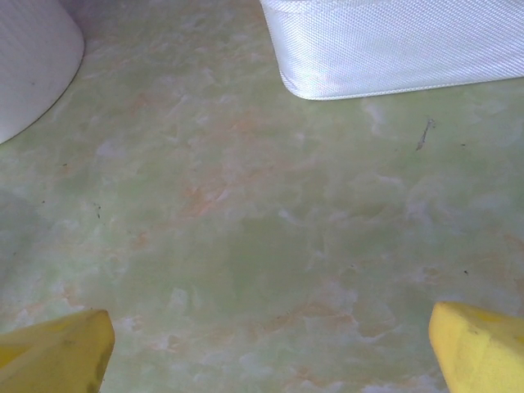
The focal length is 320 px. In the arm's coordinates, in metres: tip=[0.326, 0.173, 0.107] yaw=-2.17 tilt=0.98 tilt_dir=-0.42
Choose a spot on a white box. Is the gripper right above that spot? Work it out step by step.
White box: at (341, 48)
Spot straight below the gripper: (315, 347)
Error right in the image ≈ 0.039 m
Error up in the image ≈ 0.166 m
Image right, in the arm's axes = (cos(yaw), sin(yaw)) = (cos(-2.17), sin(-2.17)) = (-0.564, -0.826)
Image up, in the arm's axes = (-sin(yaw), cos(yaw)) = (0.826, -0.564)
Move = error right · image right + error up · image up = 0.039 · (-0.564, -0.826) + 0.166 · (0.826, -0.564) = (0.115, -0.126) m
Target = tip + move = (0.326, 0.173) + (0.115, -0.126) = (0.441, 0.047) m
Distance to move = √(0.115² + (-0.126)²) = 0.171 m
Lined up (within 0.02 m)? 0.171 ≥ 0.02, so no
